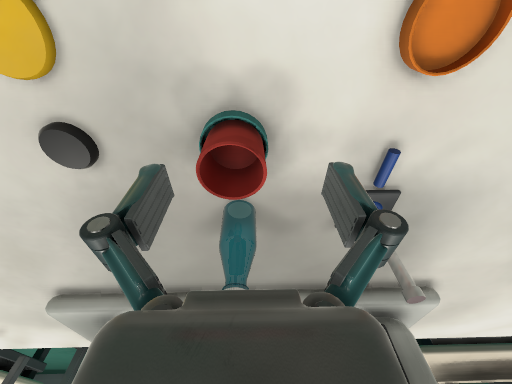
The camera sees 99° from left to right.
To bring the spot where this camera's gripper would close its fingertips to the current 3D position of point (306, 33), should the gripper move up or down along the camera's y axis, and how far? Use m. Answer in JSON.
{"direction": "up", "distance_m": 0.152}

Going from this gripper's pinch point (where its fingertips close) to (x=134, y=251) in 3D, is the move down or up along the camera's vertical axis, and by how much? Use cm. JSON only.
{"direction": "down", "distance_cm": 3.1}

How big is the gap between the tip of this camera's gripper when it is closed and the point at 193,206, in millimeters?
260

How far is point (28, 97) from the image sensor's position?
10.00 inches

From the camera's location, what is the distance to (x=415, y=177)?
342mm

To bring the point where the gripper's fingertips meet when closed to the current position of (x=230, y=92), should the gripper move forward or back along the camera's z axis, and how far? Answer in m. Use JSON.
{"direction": "forward", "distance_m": 0.119}

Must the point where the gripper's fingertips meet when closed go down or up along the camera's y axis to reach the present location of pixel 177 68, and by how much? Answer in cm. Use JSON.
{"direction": "up", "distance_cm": 12.7}

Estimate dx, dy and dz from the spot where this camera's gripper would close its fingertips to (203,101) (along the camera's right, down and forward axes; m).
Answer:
(-0.058, -0.100, 0.125)

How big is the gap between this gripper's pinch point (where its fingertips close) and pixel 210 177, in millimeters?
147

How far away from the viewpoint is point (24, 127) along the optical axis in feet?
0.91

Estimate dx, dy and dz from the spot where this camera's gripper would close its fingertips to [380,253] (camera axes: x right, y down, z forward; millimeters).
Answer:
(56, 33, -47)

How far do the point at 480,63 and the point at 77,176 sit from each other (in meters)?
0.54

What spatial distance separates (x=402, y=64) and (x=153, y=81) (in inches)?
10.94

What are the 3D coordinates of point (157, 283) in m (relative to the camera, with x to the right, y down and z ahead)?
(-0.035, 0.033, 0.078)

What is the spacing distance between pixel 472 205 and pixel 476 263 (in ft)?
0.77

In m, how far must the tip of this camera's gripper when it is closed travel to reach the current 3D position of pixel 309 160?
0.20

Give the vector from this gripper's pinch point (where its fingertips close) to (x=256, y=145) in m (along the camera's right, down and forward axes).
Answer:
(0.006, -0.043, 0.103)

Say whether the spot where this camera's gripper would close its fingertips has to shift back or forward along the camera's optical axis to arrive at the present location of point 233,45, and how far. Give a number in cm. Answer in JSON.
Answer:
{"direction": "forward", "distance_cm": 8.9}

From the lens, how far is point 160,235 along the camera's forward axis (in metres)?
0.42

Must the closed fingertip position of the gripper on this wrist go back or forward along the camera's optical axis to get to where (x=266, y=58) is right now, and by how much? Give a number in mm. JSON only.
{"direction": "forward", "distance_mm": 97}
